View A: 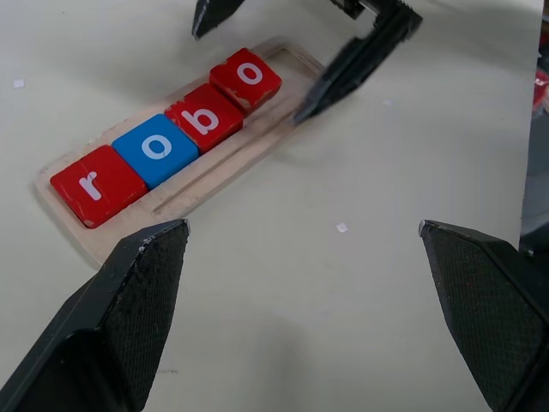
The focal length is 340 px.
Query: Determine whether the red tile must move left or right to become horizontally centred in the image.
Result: right
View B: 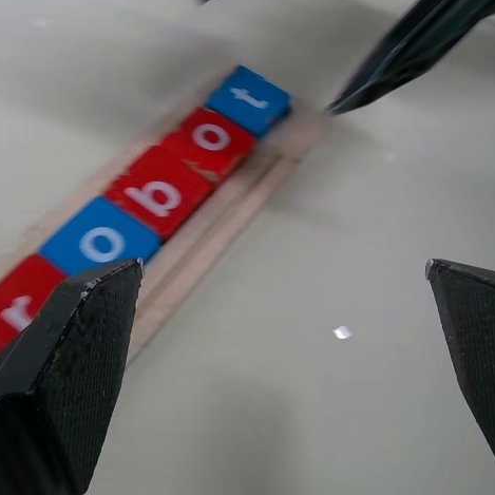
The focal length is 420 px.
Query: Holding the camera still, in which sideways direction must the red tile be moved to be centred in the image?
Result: right
